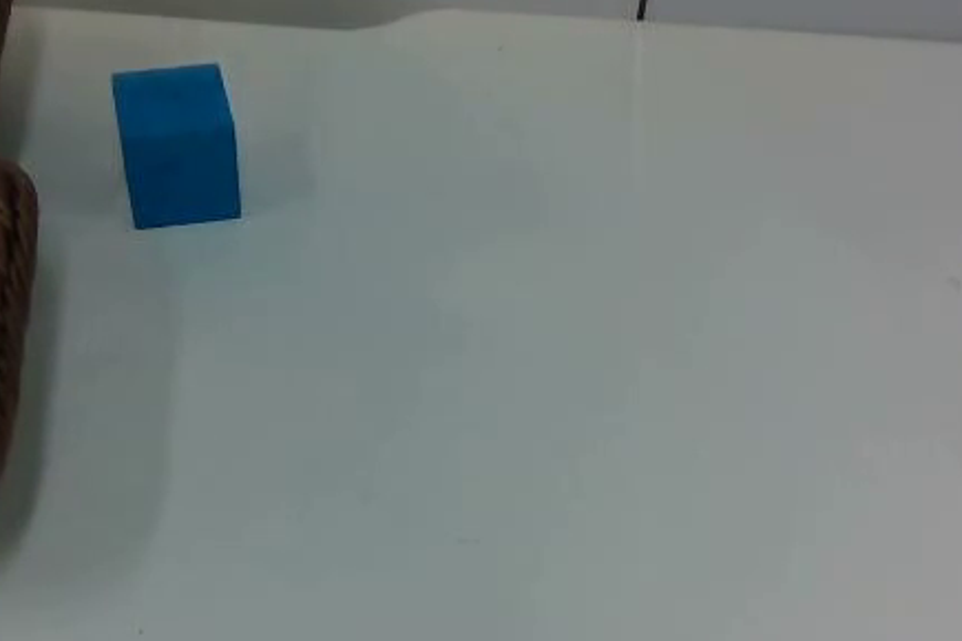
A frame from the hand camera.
Set the gripper width for the blue cube at (175, 149): how wide is it? [inches] -> 1.9 in
How long is the blue cube at (175, 149) physically? [inches] -> 2.7 in
